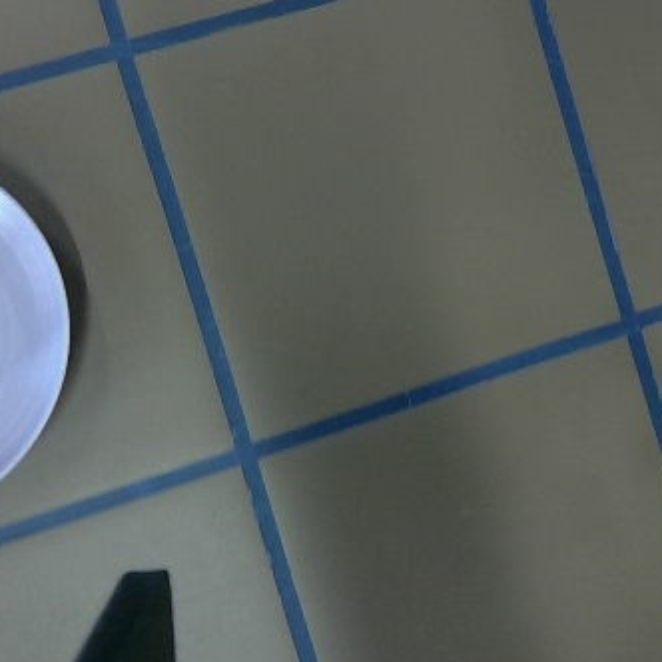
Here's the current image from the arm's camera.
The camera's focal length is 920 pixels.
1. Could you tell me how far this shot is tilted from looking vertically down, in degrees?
~5 deg
